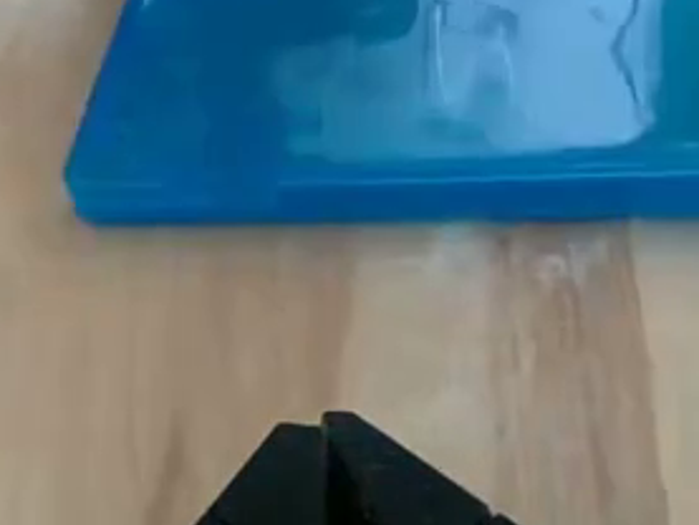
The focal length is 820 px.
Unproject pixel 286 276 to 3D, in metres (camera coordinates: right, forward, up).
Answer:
(-0.012, 0.146, -0.003)

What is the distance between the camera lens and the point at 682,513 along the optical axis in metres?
0.116

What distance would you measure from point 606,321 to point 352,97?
66 mm

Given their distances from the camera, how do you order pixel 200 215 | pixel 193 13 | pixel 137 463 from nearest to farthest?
pixel 137 463 < pixel 200 215 < pixel 193 13

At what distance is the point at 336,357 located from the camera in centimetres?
13.5

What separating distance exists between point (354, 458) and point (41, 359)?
0.074 metres

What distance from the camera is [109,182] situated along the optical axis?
0.505ft

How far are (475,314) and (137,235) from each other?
0.213ft

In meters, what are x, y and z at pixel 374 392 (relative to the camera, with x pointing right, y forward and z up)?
(0.004, 0.131, -0.021)

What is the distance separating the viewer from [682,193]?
145 mm

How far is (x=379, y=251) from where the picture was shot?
5.85 inches

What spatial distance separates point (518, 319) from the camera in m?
0.138

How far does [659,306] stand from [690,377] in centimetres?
1.3

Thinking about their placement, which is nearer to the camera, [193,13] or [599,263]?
[599,263]

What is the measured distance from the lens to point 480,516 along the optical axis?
76mm

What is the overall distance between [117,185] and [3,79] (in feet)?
0.207

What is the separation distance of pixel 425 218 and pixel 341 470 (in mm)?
72

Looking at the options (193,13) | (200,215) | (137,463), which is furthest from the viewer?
(193,13)

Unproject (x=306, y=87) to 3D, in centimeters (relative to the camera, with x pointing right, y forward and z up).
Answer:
(-0.9, 17.2, 3.6)

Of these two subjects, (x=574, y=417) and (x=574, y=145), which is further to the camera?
(x=574, y=145)

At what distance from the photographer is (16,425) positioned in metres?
0.131

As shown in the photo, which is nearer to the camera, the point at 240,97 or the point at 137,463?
the point at 137,463

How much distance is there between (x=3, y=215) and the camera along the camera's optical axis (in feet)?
0.535
